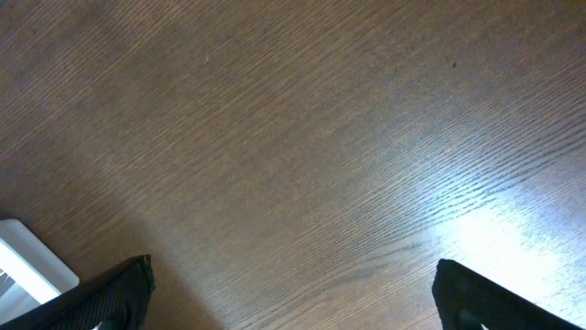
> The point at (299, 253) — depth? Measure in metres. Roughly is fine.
approximately 0.26 m
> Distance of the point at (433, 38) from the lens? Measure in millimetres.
approximately 217 mm
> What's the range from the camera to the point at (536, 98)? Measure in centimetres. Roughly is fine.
approximately 23 cm
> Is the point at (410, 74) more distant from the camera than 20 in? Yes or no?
no
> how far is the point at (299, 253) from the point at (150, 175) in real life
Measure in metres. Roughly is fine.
approximately 0.14 m
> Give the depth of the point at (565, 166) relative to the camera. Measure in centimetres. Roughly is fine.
approximately 24 cm
